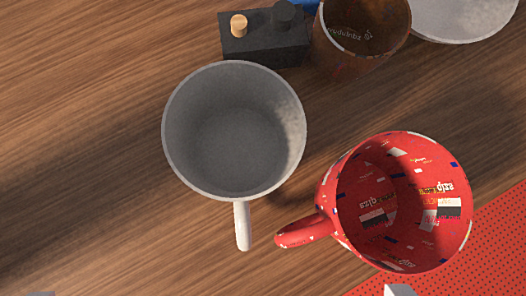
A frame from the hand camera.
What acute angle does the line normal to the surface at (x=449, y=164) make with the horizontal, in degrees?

around 2 deg

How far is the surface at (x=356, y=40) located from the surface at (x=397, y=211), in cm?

around 16cm

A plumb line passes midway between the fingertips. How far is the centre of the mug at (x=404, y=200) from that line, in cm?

around 11cm

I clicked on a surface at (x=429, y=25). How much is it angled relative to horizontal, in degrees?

around 1 deg

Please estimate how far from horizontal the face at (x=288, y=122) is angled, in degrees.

around 86 deg

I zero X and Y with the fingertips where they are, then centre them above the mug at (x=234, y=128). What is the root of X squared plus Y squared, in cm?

around 7cm

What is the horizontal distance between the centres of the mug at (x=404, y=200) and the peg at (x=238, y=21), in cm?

around 16cm

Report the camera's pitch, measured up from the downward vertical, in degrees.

around 10 deg

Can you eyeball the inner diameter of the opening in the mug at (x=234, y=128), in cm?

around 8cm

